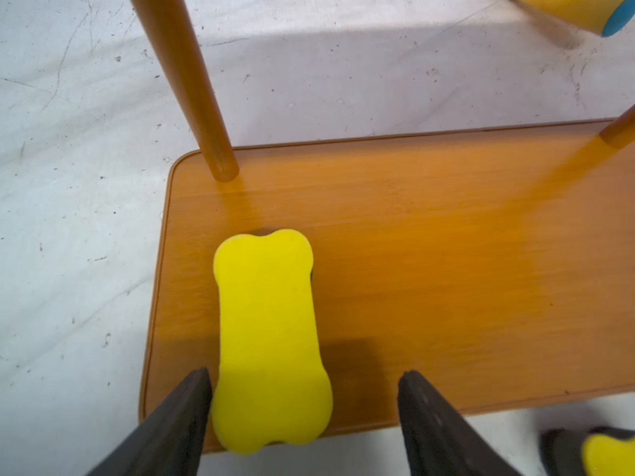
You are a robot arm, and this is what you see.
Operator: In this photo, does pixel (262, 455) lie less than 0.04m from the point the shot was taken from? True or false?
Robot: False.
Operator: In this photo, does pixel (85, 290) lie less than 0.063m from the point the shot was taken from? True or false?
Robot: False.
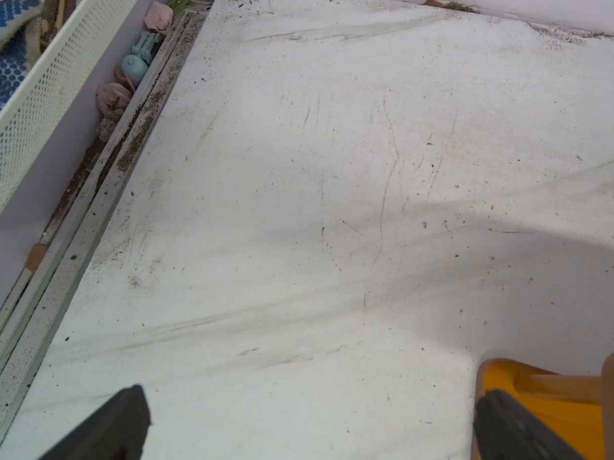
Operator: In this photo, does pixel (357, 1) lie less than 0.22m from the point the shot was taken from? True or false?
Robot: False.
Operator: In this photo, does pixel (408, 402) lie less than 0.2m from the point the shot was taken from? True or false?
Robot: False.
